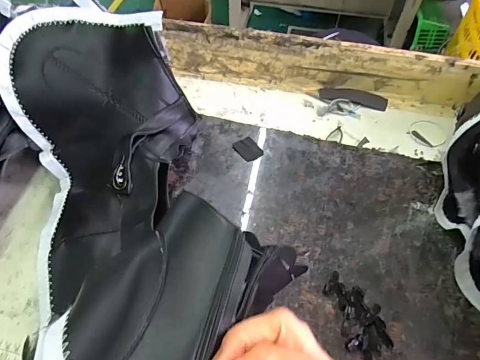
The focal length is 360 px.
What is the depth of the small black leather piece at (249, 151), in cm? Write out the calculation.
Edge pixels: (239, 140), (257, 158)
Actual size ≈ 3.5 cm
Size in the image = √((257 - 239)² + (158 - 140)²) = 25 px
Distance = focal length · actual size / size in the image = 360 · 3.5 / 25 = 50.4 cm
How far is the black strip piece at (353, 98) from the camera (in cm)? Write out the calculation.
Edge pixels: (318, 90), (387, 104)
Actual size ≈ 11.0 cm
Size in the image = √((387 - 318)² + (104 - 90)²) = 70 px
Distance = focal length · actual size / size in the image = 360 · 11.0 / 70 = 56.6 cm
